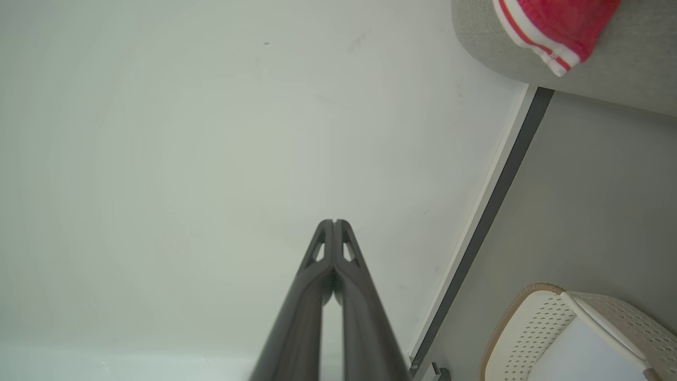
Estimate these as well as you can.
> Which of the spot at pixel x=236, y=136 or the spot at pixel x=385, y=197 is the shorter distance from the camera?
The spot at pixel x=236, y=136.
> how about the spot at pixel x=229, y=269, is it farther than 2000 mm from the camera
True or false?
False.
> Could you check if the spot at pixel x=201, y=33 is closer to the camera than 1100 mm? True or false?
True.
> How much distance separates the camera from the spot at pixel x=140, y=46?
453 mm.
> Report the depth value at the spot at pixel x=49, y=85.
465 mm.
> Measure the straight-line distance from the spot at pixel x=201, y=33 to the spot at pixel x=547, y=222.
784 mm.
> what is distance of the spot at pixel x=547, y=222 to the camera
544 mm.
